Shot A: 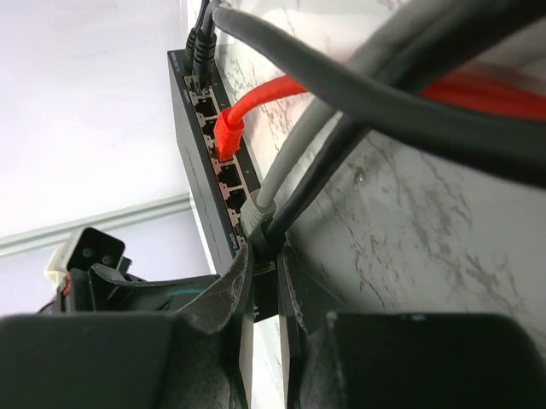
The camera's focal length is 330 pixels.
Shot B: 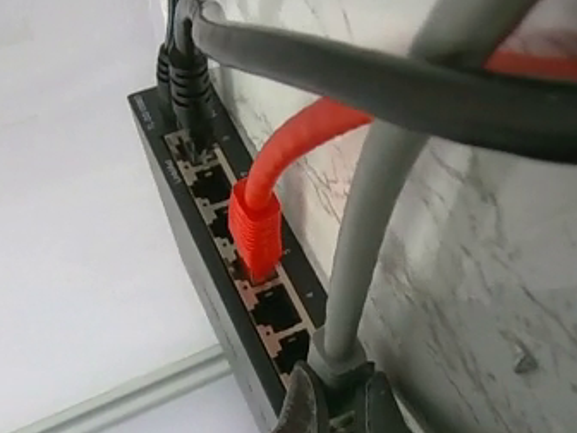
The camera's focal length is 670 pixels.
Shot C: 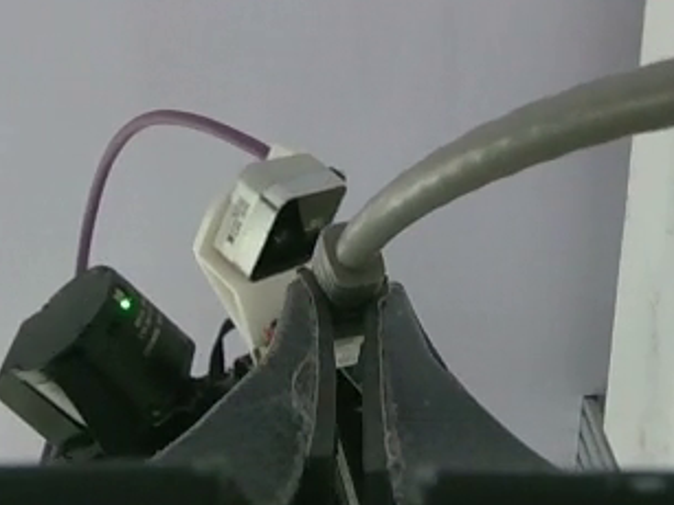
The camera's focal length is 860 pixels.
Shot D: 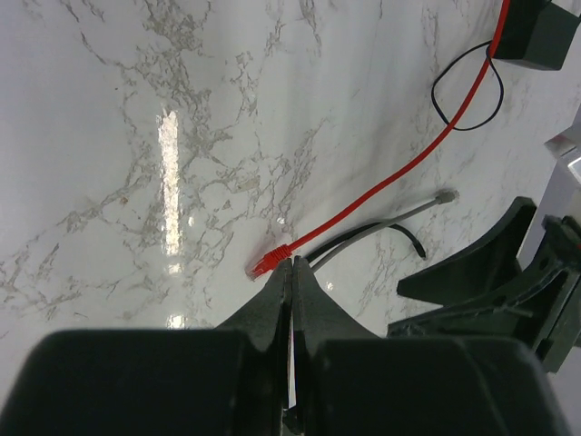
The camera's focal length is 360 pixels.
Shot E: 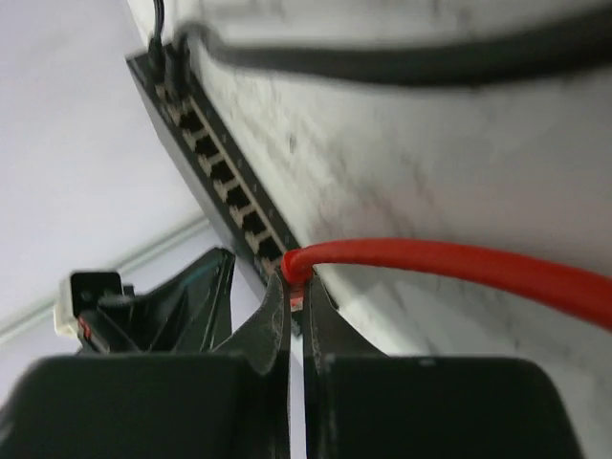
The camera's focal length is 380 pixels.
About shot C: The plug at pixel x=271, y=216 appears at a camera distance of 32.2 centimetres.
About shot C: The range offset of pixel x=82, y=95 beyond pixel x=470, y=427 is 62.3 centimetres.
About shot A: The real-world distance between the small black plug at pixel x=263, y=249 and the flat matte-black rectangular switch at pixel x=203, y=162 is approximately 6.4 centimetres.
